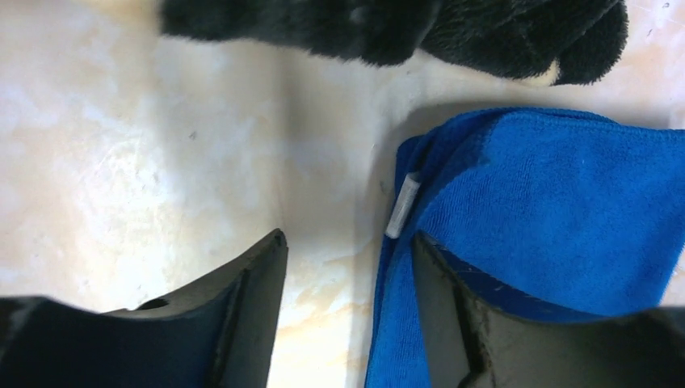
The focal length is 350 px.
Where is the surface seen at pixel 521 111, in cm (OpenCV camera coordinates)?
(6.9, -3.3, 13.9)

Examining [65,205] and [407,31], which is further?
[65,205]

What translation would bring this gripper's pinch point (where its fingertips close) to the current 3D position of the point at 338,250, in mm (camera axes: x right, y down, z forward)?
(-5, 7, 13)

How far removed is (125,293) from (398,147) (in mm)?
135

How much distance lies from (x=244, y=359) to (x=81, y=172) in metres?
0.103

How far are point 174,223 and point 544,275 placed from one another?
0.573ft

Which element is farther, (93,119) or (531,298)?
(93,119)

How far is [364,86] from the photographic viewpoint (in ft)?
0.466

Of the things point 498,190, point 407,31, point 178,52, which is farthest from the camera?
point 498,190

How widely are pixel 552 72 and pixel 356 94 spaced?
0.075 metres

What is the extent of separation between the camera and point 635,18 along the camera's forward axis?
0.152 meters

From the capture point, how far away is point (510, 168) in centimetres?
15.0

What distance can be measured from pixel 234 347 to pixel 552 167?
0.144 metres

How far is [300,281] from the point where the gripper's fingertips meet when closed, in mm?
34

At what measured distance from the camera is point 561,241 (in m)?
0.167

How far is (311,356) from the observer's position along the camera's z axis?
6.97 inches

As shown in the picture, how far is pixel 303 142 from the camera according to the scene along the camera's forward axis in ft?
0.475

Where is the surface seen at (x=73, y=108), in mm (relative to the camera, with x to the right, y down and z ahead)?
(-101, -31, 127)

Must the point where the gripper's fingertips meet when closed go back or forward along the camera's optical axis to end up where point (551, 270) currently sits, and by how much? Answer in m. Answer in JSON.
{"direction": "forward", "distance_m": 0.022}

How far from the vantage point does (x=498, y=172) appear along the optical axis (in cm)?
15.0

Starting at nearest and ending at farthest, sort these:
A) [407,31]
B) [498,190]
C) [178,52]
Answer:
[407,31] → [178,52] → [498,190]

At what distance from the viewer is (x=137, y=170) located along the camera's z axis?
13.7cm

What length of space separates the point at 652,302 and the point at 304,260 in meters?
0.187

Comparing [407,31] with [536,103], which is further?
[536,103]

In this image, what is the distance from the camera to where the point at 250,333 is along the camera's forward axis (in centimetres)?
9.3

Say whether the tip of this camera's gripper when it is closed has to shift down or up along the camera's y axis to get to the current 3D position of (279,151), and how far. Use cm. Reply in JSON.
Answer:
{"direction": "up", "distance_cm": 3.7}

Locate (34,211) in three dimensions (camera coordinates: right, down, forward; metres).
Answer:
(-0.123, 0.007, 0.135)
